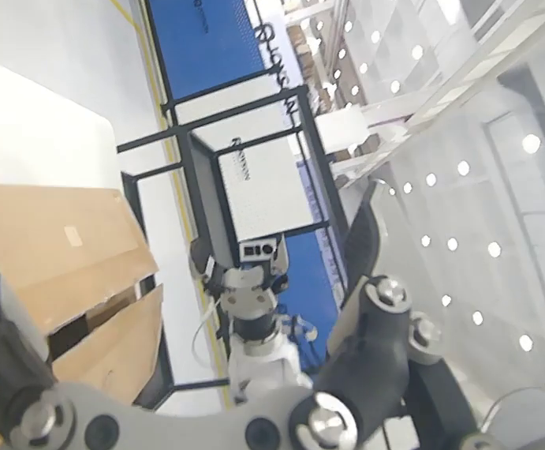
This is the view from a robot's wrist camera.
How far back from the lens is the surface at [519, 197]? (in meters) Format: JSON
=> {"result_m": 5.58}
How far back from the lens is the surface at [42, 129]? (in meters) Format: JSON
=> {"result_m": 0.56}
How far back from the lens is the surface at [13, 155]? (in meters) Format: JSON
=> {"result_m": 0.47}
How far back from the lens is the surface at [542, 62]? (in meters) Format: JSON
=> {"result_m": 5.01}
